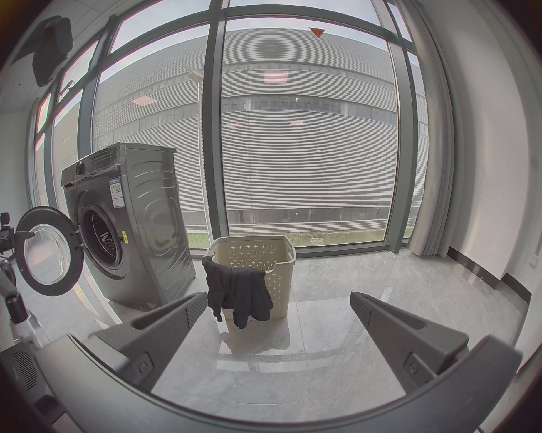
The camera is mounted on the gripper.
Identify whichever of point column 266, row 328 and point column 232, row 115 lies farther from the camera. point column 232, row 115
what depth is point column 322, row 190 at 110 centimeters
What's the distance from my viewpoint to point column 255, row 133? 96 centimeters
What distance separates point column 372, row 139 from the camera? 98 centimeters
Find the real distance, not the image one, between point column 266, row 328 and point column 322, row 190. 97 centimeters
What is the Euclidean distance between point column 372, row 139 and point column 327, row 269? 106 centimeters
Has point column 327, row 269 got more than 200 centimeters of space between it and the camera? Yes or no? no
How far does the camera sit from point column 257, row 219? 117 centimeters
